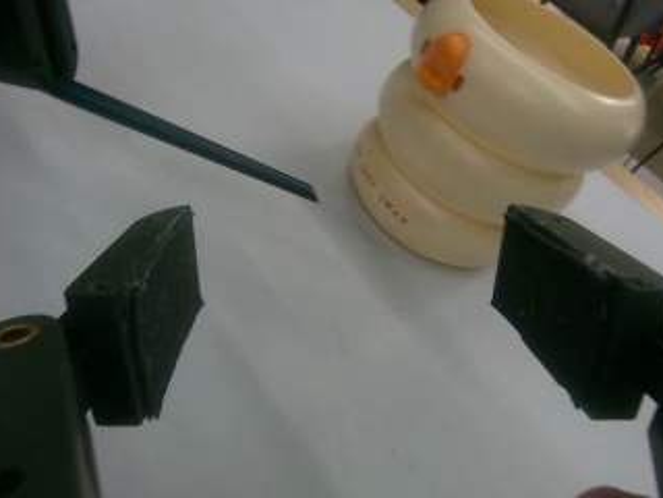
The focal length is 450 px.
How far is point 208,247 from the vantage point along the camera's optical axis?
0.184 meters

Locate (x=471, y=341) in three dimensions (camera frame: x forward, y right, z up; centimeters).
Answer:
(20.5, 6.3, -4.1)

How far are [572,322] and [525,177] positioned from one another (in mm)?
110

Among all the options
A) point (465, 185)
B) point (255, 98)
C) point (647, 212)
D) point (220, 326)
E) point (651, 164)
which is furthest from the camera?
point (651, 164)

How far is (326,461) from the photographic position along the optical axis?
0.487ft

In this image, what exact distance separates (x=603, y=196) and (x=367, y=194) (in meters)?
0.226

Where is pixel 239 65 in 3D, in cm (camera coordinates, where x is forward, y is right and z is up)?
(27.4, -5.7, 11.2)

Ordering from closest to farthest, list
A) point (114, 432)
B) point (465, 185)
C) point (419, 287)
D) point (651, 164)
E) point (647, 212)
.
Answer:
point (114, 432)
point (465, 185)
point (419, 287)
point (647, 212)
point (651, 164)

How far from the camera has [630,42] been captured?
3.354 m

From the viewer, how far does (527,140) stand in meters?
0.164

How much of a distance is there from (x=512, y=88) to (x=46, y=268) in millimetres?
174

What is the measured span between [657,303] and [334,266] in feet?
0.456

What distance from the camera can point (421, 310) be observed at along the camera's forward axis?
8.06 inches

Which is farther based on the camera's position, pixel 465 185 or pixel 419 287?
pixel 419 287

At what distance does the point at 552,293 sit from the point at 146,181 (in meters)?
0.166

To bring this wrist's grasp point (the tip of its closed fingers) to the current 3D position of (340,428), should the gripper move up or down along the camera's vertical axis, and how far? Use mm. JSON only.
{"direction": "down", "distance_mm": 56}

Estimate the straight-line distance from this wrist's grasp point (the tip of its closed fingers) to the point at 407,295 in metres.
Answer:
0.100

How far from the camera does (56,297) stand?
0.149 metres

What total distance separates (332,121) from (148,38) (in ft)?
0.384

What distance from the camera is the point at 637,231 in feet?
1.072

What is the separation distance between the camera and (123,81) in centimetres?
22.7

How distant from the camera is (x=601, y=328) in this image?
3.03 inches

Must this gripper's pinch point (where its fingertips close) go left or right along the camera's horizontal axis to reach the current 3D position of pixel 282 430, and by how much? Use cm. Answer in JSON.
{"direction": "left", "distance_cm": 2.1}

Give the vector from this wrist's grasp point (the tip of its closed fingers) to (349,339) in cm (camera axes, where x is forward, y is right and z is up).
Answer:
(6.9, 0.2, -3.0)

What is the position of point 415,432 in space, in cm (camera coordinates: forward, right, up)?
(16.7, 3.1, -6.8)

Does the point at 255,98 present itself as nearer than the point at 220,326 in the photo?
No

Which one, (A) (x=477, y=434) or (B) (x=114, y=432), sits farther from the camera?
(A) (x=477, y=434)
